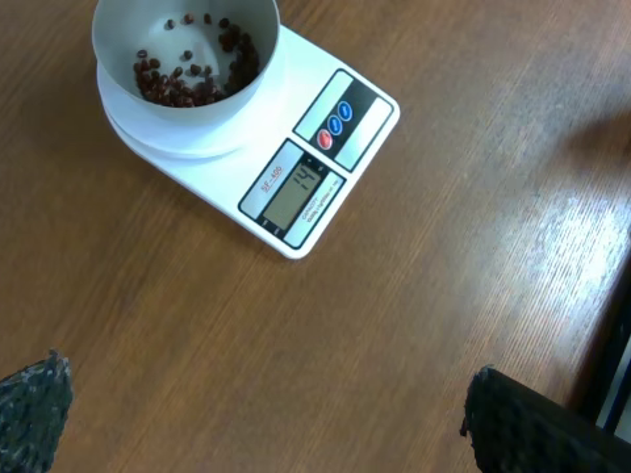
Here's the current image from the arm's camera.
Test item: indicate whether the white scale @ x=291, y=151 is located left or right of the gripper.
right
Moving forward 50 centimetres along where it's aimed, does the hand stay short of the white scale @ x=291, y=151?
No.
